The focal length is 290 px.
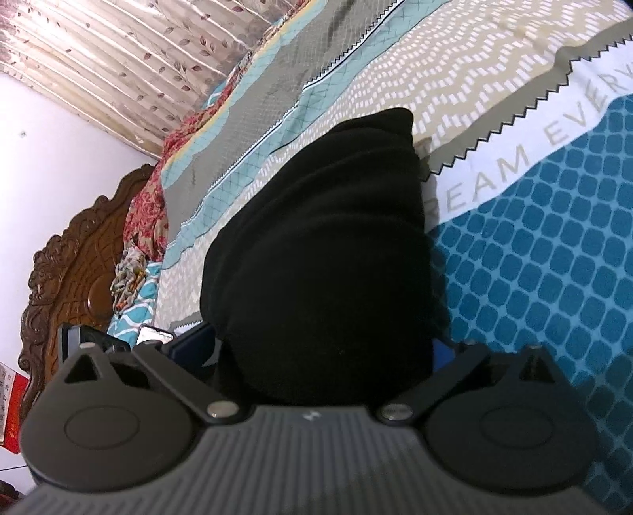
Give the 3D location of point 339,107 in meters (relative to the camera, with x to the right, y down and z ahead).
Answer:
(0.040, -0.205, 0.376)

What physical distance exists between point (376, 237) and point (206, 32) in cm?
136.1

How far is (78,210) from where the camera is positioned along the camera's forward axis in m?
1.13

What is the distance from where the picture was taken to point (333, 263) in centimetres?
11.8

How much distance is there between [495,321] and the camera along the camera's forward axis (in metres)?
0.10

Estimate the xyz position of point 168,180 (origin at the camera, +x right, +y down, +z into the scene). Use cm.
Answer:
(-50.9, -26.1, 94.4)

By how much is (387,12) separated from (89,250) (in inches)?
53.45

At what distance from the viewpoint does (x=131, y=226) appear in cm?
108.1

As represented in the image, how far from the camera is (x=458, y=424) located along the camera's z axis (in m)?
0.05

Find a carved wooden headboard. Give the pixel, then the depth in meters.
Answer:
[75,277], 0.959 meters

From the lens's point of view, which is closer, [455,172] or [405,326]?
[405,326]

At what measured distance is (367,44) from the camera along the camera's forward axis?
373mm

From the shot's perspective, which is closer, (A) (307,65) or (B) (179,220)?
(A) (307,65)

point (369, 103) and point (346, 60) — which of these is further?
point (346, 60)

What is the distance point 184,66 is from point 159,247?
0.88 meters

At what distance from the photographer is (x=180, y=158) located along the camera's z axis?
91.6 centimetres

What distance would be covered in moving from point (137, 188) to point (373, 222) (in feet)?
5.08

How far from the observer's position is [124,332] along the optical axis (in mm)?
752

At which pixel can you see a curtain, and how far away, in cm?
(139, 60), 103.4 cm
